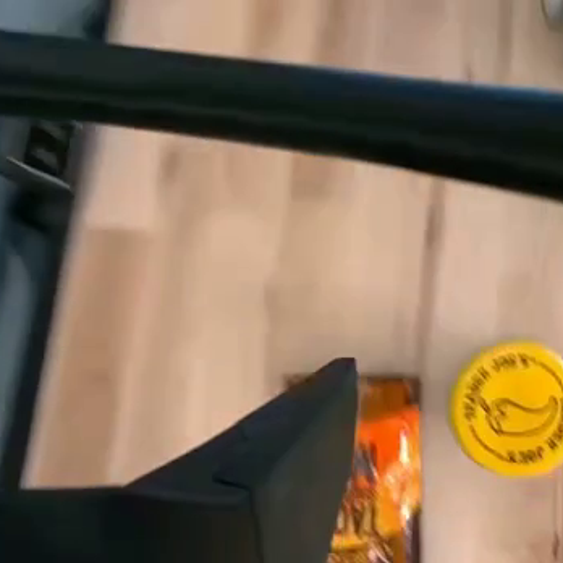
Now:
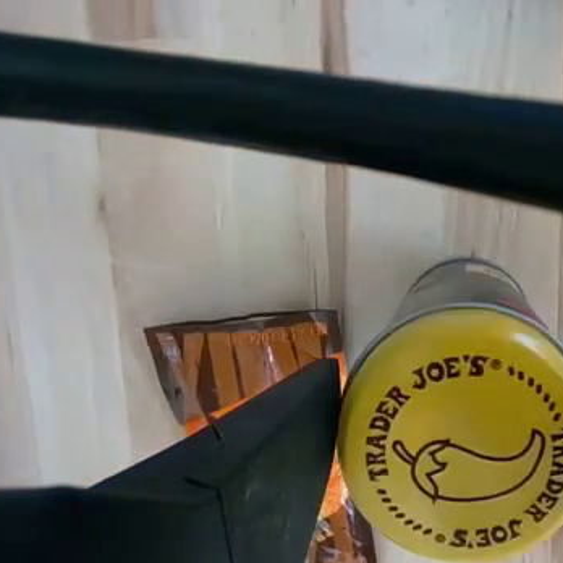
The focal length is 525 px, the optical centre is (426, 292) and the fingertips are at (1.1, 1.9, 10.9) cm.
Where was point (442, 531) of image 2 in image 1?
[501, 451]
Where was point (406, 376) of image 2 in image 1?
[488, 361]
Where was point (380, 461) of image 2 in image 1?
[471, 408]
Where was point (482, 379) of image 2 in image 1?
[530, 362]
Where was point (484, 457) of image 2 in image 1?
[525, 408]
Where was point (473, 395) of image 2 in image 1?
[522, 375]
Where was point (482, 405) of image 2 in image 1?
[529, 376]
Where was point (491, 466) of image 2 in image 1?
[528, 415]
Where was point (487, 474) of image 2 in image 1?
[526, 419]
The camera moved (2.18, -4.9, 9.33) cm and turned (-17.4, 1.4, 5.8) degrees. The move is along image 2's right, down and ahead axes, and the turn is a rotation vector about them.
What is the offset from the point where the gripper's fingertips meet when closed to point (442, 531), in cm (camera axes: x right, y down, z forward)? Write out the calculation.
Same point in image 1: (501, 451)
Lens distortion: small
Without the rotation = (501, 451) rotated by (17.4, -1.4, -5.8) degrees = (492, 280)
Parallax in y = 280 - 531 = -251 px
Pixels from centre = 280 - 292 = -12 px
Depth = (focal length * move down - pixels from centre * move ahead) / parallax = (525 * (-4.9) - (-12) * 9.33) / (-251) = (-2572.5 - (-111.96)) / (-251) = -2460.54 / (-251) = 9.8 cm
Right of the camera = (x - centre x) * depth / focal length = (442 - 426) * 9.8 / 525 = 0.3 cm
Down from the camera = (y - centre y) * depth / focal length = (531 - 292) * 9.8 / 525 = 4.5 cm
From the fingertips = (right, down, depth) - fingertips = (0.3, 4.5, 9.8) - (1.1, 1.9, 10.9) = (-0.8, 2.6, -1.1) cm
Is that point where the fingertips would close? no
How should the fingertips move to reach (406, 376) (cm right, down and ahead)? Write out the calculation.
Same point in image 1: (488, 361)
Lens distortion: small
Without the rotation = (488, 361) rotated by (17.4, -1.4, -5.8) degrees = (474, 194)
Parallax in y = 194 - 376 = -182 px
Pixels from centre = 194 - 292 = -98 px
Depth = (focal length * move down - pixels from centre * move ahead) / parallax = (525 * (-4.9) - (-98) * 9.33) / (-182) = (-2572.5 - (-914.34)) / (-182) = -1658.16 / (-182) = 9.1 cm
Right of the camera = (x - centre x) * depth / focal length = (406 - 426) * 9.1 / 525 = -0.3 cm
Down from the camera = (y - centre y) * depth / focal length = (376 - 292) * 9.1 / 525 = 1.5 cm
From the fingertips = (right, down, depth) - fingertips = (-0.3, 1.5, 9.1) - (1.1, 1.9, 10.9) = (-1.4, -0.4, -1.8) cm
Is that point where the fingertips would close? maybe
